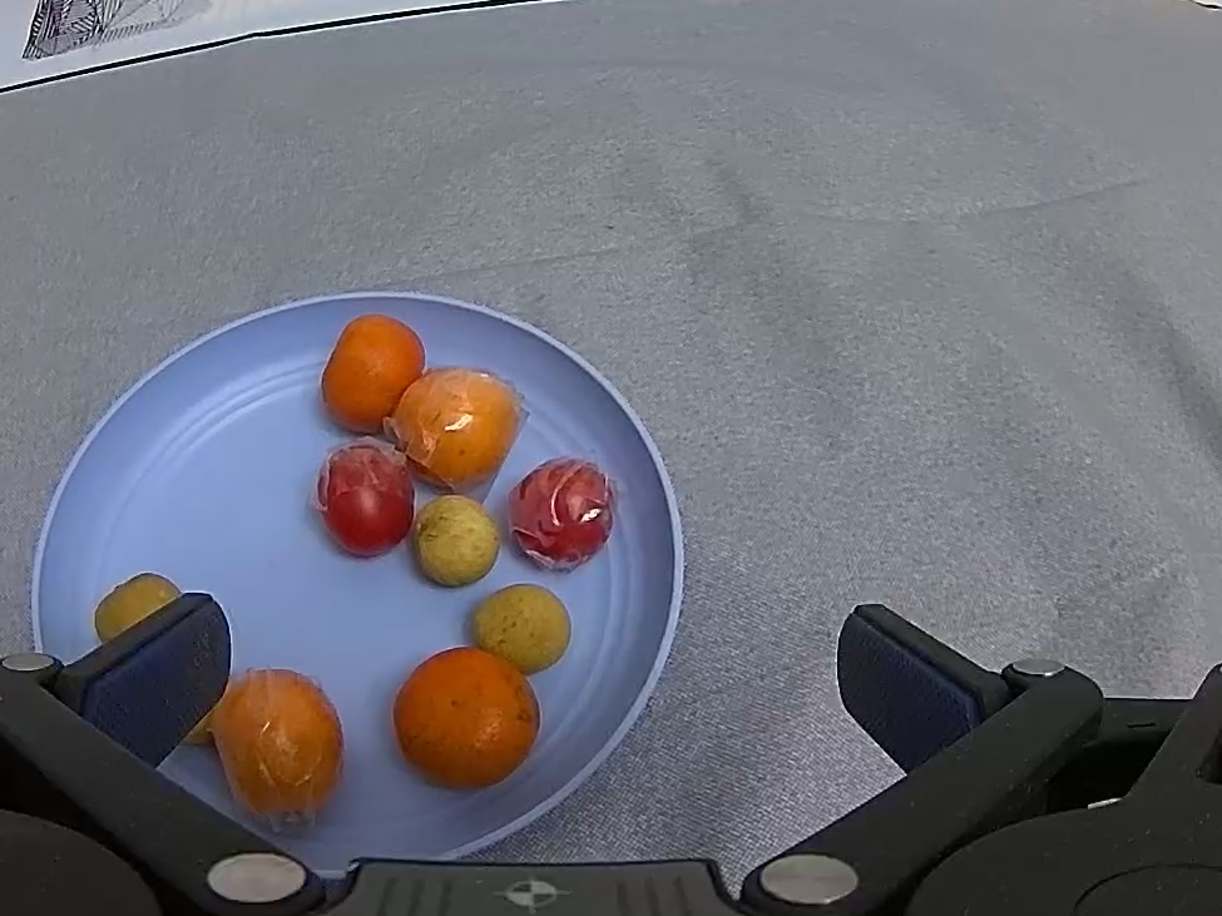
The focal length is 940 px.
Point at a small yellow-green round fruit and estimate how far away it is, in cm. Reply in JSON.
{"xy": [519, 623], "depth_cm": 25.5}
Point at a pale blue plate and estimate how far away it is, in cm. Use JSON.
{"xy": [192, 483], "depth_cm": 30.5}
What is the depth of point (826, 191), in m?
0.389
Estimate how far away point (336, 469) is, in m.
0.283
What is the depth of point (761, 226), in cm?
37.7
